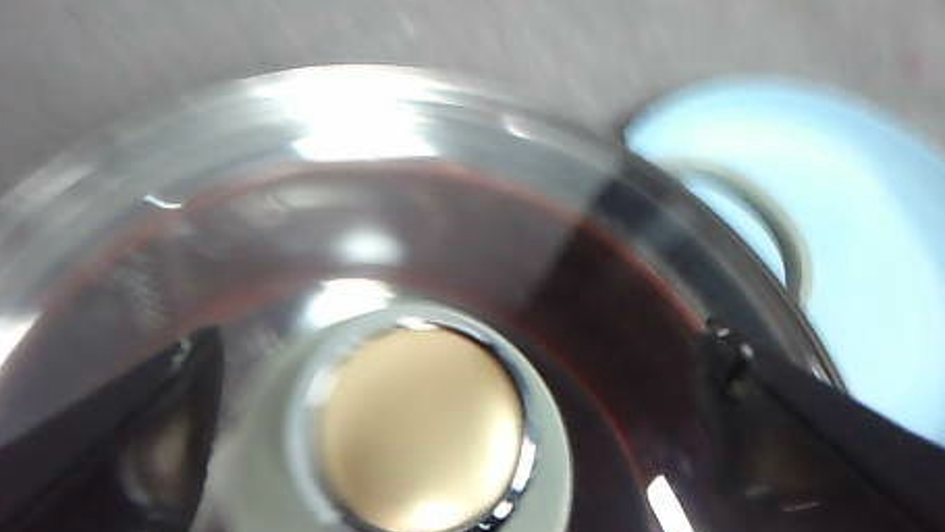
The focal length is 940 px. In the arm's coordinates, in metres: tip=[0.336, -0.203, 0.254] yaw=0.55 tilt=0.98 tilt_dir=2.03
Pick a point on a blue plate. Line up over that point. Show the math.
Blue plate: at (906, 271)
Where the gripper would land: (431, 452)
Error right in the picture ≈ 0.236 m
Error up in the picture ≈ 0.155 m
Picture right, in the arm's axes = (cos(yaw), sin(yaw)) = (cos(0.55), sin(0.55)) = (0.853, 0.523)
Picture up, in the arm's axes = (-sin(yaw), cos(yaw)) = (-0.523, 0.853)
Move = error right × picture right + error up × picture up = 0.236 × (0.853, 0.523) + 0.155 × (-0.523, 0.853) = (0.120, 0.256) m
New position = tip + move = (0.336, -0.203) + (0.120, 0.256) = (0.456, 0.053) m
Length of the move = √(0.120² + 0.256²) = 0.283 m
Lined up before the move (within 0.02 m)? 0.283 ≥ 0.02, so no
